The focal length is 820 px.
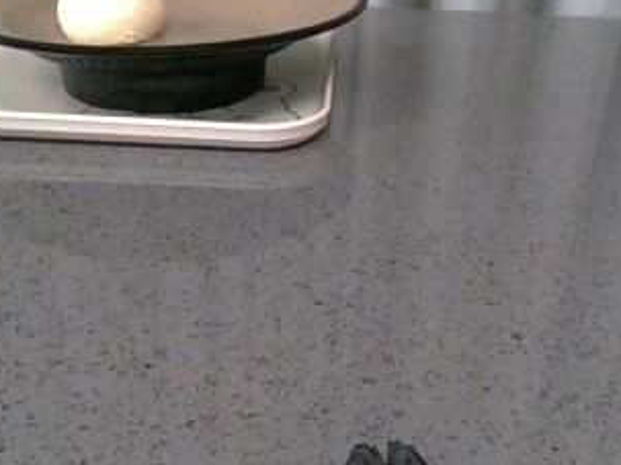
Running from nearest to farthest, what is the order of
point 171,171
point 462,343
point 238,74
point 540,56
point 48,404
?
1. point 48,404
2. point 462,343
3. point 171,171
4. point 238,74
5. point 540,56

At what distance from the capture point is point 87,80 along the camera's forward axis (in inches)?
16.43

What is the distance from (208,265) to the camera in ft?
0.96

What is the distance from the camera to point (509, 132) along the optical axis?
42.3 cm

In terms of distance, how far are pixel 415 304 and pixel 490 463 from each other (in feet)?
0.25

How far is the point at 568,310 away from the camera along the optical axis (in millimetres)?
271

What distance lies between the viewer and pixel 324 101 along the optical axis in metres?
0.41

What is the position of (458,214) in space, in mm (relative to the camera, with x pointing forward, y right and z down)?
(334, 60, -7)

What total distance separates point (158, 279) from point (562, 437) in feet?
0.47

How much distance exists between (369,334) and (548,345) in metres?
0.06

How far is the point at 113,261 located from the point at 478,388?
0.14 meters

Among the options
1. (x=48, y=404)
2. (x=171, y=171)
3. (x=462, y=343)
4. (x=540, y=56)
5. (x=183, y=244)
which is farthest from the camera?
(x=540, y=56)

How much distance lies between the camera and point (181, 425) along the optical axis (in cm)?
21.3

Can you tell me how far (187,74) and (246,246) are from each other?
0.445 feet

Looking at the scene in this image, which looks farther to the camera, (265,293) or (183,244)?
(183,244)

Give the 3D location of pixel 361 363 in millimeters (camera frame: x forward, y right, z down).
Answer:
(241, 15, 39)

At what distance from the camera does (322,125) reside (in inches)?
15.59

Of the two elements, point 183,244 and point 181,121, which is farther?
point 181,121

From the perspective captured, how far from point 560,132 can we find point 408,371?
0.757 ft

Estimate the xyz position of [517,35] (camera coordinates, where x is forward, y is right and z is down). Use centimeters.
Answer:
(60.2, 15.0, -14.2)

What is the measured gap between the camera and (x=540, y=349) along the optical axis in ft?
0.82

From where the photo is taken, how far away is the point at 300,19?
476mm
